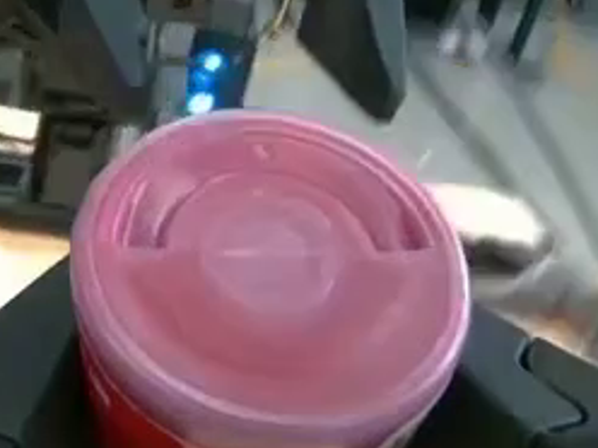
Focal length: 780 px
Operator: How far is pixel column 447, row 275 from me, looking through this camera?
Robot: 6.9 centimetres
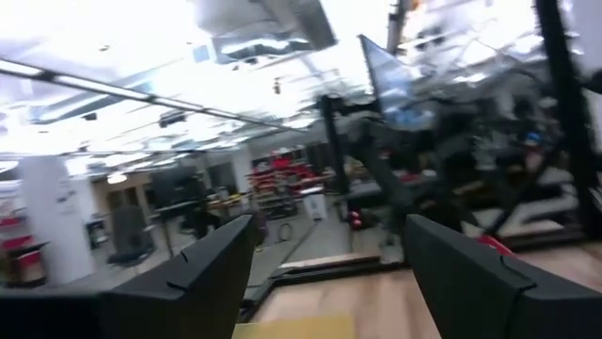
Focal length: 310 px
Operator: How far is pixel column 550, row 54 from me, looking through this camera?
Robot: 57.7 centimetres
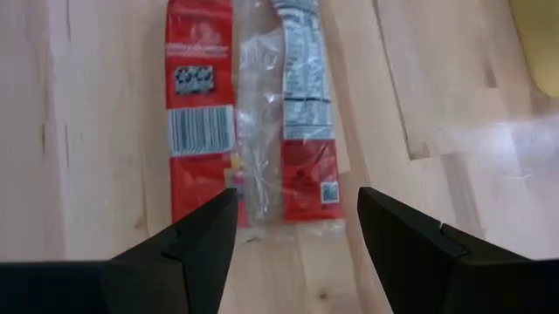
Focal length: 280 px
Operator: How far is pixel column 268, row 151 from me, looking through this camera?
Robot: 17.2 centimetres
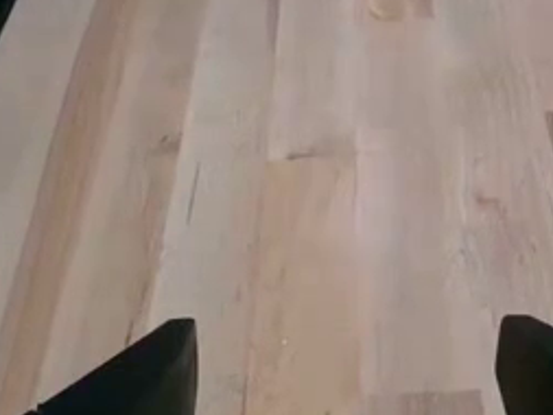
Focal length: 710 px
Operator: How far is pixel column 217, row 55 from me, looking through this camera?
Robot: 40.6 centimetres
